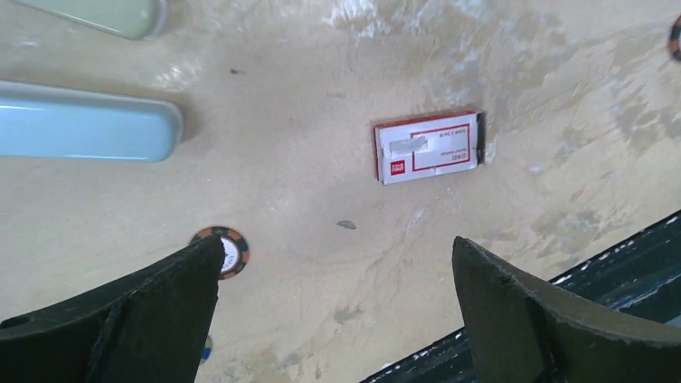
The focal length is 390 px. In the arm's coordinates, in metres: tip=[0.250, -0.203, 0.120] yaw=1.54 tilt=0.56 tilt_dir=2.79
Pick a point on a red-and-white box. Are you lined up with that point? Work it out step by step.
Red-and-white box: pixel (428, 146)
Where the gripper would land: (310, 163)
Error right in the picture ≈ 0.077 m
Error up in the picture ≈ 0.011 m
Picture right, in the arm's axes = (cos(yaw), sin(yaw)) = (cos(1.54), sin(1.54)) = (0.031, 1.000)
Picture up, in the arm's axes = (-sin(yaw), cos(yaw)) = (-1.000, 0.031)
Move = error right * picture right + error up * picture up = 0.077 * (0.031, 1.000) + 0.011 * (-1.000, 0.031) = (-0.009, 0.077) m
Target = tip + move = (0.250, -0.203) + (-0.009, 0.077) = (0.241, -0.126) m
Length of the move = sqrt((-0.009)^2 + 0.077^2) = 0.078 m
Lined up (within 0.02 m)? 0.078 >= 0.02, so no
